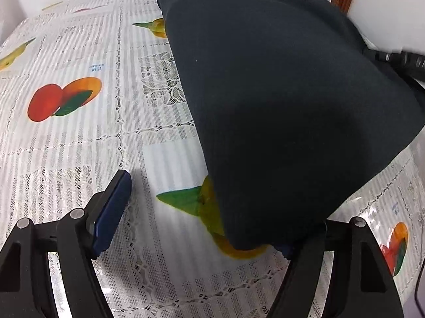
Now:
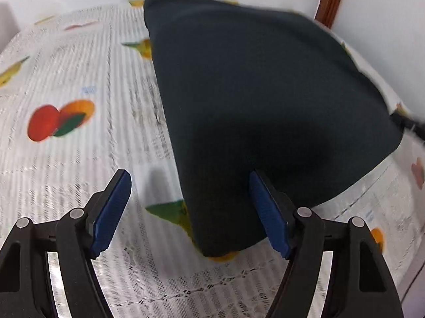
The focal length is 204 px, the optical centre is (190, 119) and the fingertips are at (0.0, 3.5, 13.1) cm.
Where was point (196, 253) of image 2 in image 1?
[216, 249]
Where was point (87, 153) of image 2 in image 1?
[91, 133]
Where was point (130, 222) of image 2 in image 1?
[138, 212]
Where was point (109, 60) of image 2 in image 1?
[119, 39]
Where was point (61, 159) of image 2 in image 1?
[61, 140]
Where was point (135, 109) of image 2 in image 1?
[147, 86]
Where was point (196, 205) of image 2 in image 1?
[220, 192]
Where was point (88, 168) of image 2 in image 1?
[90, 149]
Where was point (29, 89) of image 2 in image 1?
[33, 70]
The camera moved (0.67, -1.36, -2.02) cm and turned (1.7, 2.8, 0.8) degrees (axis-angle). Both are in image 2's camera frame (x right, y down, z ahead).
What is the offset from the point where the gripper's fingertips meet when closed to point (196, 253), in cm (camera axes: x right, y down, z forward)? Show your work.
In image 1: (216, 249)
Lens distortion: too large to triangulate
Estimated depth ≈ 11.4 cm
Right of the camera ≈ 0.4 cm
Down from the camera ≈ 8.9 cm
Offset = (right, down, depth) - fingertips = (0.4, 8.9, 11.4) - (0.0, 3.5, 13.1) = (0.4, 5.4, -1.7) cm
Between the fingers? no
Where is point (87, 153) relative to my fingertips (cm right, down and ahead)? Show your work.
In image 1: (91, 133)
Lens distortion: too large to triangulate
Estimated depth ≈ 15.8 cm
Right of the camera ≈ -8.9 cm
Down from the camera ≈ 3.0 cm
Offset = (right, down, depth) - fingertips = (-8.9, 3.0, 15.8) - (0.0, 3.5, 13.1) = (-8.9, -0.5, 2.7) cm
Between the fingers? no
